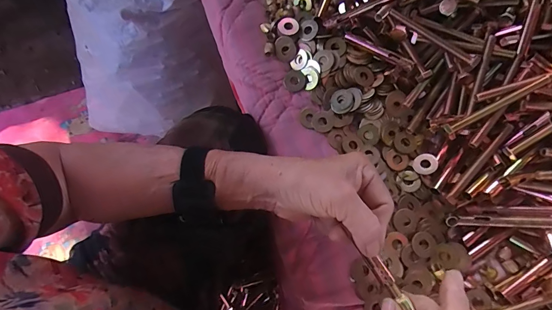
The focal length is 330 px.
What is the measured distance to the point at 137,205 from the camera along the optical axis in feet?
0.97

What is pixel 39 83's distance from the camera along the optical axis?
3.296 feet

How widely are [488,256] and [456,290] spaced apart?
0.17 meters

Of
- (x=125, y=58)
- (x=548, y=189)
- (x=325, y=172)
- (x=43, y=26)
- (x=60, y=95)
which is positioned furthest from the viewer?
(x=43, y=26)

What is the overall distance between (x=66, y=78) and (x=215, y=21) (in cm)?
80.8

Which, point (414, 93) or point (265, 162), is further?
point (414, 93)

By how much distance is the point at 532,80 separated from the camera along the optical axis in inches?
12.86

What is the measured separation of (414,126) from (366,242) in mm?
179

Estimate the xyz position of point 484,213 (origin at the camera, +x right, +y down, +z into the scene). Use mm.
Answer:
(214, 60, 341)

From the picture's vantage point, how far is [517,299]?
0.32 metres

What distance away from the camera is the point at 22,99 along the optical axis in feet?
3.19

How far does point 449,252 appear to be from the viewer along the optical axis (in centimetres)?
33.3

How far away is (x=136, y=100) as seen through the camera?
0.72 m

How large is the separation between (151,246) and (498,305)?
352 millimetres

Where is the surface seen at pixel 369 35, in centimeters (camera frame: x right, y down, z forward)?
(10.9, -13.9, 38.5)

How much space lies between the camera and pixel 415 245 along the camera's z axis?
0.33 metres

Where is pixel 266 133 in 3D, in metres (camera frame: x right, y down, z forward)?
(-0.010, -0.024, 0.370)

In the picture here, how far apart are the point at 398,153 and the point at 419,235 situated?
0.09m

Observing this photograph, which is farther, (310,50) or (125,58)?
(125,58)

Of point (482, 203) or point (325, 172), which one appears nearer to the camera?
point (325, 172)

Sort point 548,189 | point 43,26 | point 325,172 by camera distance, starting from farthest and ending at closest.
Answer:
point 43,26 > point 548,189 > point 325,172

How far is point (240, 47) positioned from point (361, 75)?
14.7 centimetres

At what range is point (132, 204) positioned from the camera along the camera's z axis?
29.6cm
